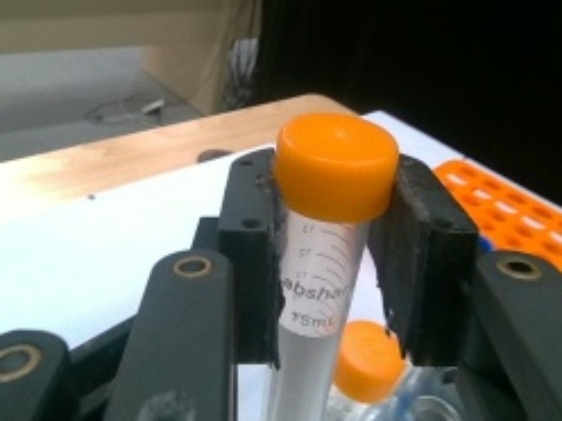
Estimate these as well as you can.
- Quick check: width of the orange cap at 336,157?
1. 12 mm
2. 23 mm
- 2
- What depth would a depth sensor at the camera report for the orange cap at 336,157?
1. 198 mm
2. 44 mm
3. 93 mm
4. 422 mm
- 3
